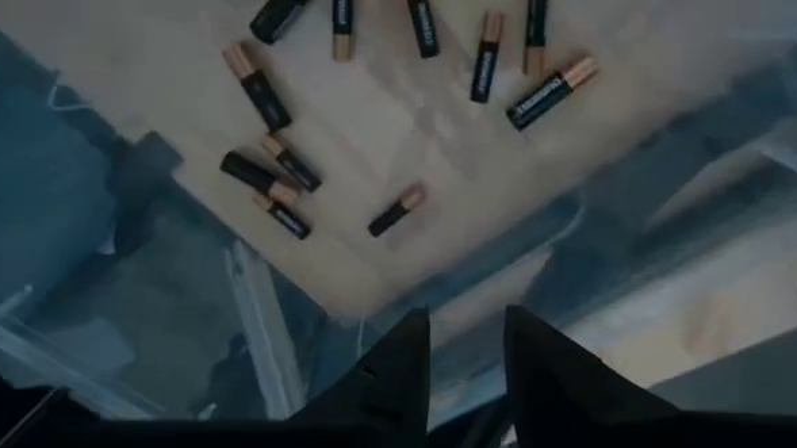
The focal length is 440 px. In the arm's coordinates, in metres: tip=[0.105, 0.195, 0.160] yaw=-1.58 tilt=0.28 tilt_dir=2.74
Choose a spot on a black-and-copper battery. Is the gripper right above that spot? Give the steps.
Black-and-copper battery: at (249, 75)
Where the gripper would land: (470, 107)
Gap right in the image ≈ -0.117 m
Gap up in the image ≈ 0.017 m
Image right, in the arm's axes = (cos(yaw), sin(yaw)) = (cos(-1.58), sin(-1.58)) = (-0.009, -1.000)
Image up, in the arm's axes = (-sin(yaw), cos(yaw)) = (1.000, -0.009)
Move = gap right * image right + gap up * image up = -0.117 * (-0.009, -1.000) + 0.017 * (1.000, -0.009) = (0.018, 0.117) m
New position = tip + move = (0.105, 0.195) + (0.018, 0.117) = (0.123, 0.312) m
Distance to move = sqrt(0.018^2 + 0.117^2) = 0.118 m
Lined up (within 0.02 m)? 0.118 >= 0.02, so no
